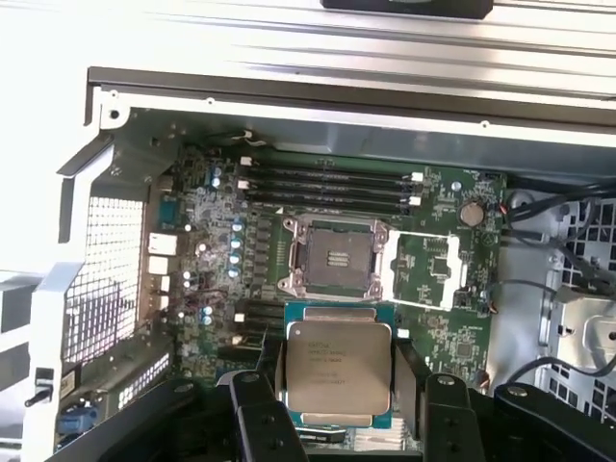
How far away from the viewer does the point at (269, 433) sit?
The distance from the camera to the point at (269, 433) is 82 mm.
Find the distance between the motherboard at (211, 249) and the camera.
Judging by eye, the motherboard at (211, 249) is 343 mm from the camera.
quick q: the point at (256, 56) farther from cam than the cpu at (339, 372)? (yes/no)
Yes.
Estimate how far the motherboard at (211, 249) lies from the cpu at (339, 372) in the physical scene.
The distance of the cpu at (339, 372) from the motherboard at (211, 249) is about 217 mm.
